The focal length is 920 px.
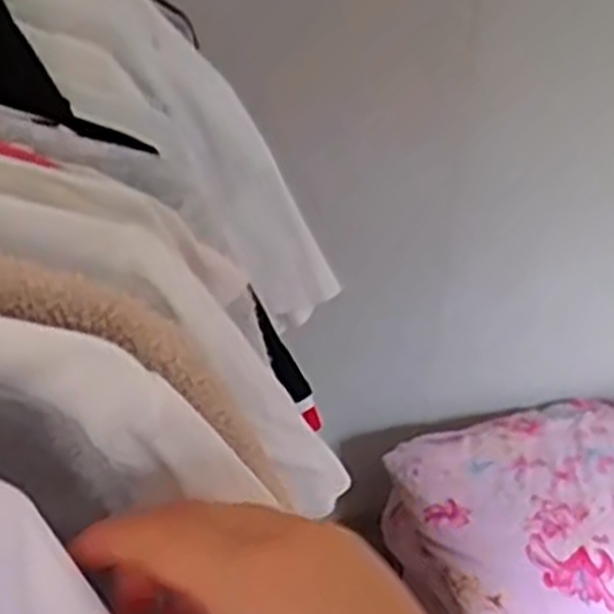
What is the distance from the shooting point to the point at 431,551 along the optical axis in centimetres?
113.5

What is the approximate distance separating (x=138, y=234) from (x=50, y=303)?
0.196 ft

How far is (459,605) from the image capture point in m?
1.064

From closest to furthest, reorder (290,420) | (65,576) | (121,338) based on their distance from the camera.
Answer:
(65,576), (121,338), (290,420)

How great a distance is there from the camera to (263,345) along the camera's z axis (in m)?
0.553

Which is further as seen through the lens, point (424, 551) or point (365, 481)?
point (365, 481)

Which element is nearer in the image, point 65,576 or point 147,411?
point 65,576

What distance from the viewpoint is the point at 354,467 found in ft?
4.766

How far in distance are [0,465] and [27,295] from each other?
0.235ft

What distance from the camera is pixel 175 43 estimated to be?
66.7cm

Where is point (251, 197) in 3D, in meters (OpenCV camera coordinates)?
(-0.041, -0.081, 0.699)

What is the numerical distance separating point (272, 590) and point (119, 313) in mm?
160

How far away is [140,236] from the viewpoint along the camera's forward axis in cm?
40.7

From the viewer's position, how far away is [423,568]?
117.3cm

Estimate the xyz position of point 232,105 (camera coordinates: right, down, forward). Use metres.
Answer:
(-0.053, -0.144, 0.682)

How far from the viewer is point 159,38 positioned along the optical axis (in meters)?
0.665

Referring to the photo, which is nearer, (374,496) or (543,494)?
(543,494)

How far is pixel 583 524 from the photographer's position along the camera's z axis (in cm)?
111.2

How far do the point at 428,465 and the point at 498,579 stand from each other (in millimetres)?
201

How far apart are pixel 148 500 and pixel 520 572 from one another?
80.9 cm

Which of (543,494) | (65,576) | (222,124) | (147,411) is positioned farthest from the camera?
(543,494)

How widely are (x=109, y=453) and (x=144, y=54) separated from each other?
39.9cm

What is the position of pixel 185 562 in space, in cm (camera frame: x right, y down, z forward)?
(-3.3, 6.9, 24.8)
